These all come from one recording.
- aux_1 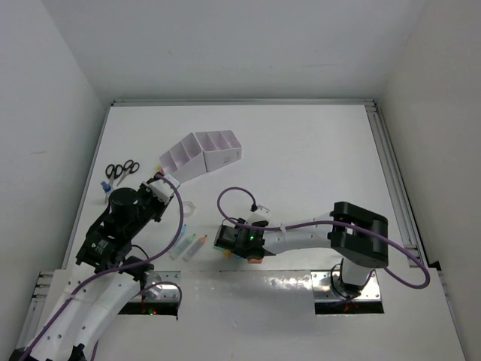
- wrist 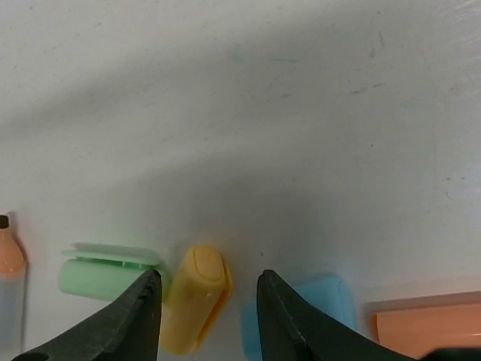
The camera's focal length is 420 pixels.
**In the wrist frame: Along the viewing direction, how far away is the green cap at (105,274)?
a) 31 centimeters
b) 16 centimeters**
b

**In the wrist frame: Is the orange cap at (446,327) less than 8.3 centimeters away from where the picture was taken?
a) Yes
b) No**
b

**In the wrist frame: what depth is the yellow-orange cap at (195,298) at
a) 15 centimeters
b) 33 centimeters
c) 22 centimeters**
a

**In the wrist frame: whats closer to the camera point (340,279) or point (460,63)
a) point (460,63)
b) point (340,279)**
a

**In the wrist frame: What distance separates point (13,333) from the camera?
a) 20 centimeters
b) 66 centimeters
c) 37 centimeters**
a

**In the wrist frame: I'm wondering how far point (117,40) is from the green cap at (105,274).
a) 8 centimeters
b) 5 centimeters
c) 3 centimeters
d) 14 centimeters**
a

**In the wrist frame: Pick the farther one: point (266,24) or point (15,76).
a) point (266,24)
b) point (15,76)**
b

